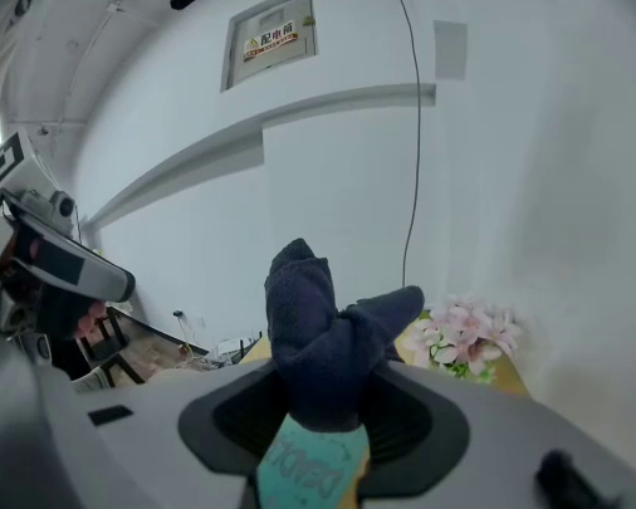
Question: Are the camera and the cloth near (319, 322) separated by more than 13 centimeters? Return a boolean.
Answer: False

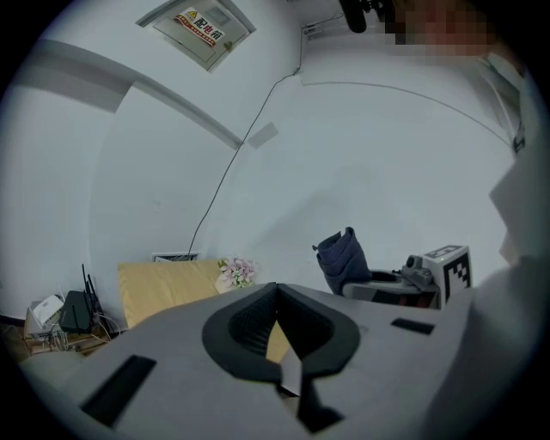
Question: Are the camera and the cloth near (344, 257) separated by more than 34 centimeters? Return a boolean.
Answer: False

